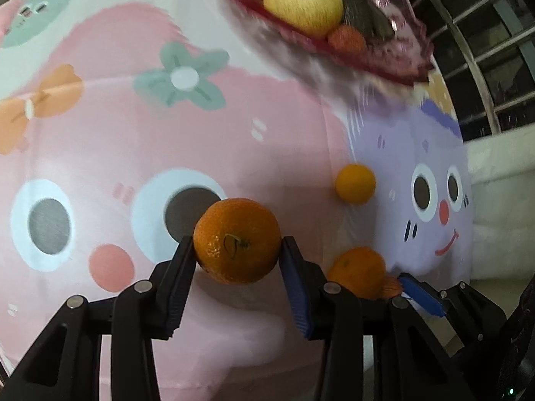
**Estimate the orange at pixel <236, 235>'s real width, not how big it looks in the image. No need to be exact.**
approx. 41 mm

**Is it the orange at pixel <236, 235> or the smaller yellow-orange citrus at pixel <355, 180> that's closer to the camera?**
the orange

